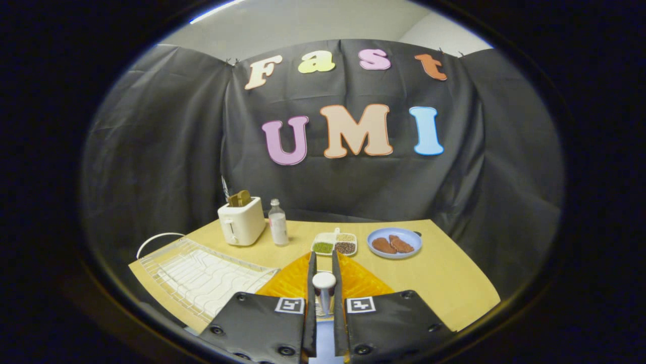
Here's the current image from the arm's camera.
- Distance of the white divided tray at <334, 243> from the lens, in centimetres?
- about 55.8 cm
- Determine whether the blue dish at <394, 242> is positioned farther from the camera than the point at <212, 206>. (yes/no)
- no
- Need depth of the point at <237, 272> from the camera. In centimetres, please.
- about 37.5 cm
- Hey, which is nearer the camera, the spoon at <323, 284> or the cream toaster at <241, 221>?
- the spoon
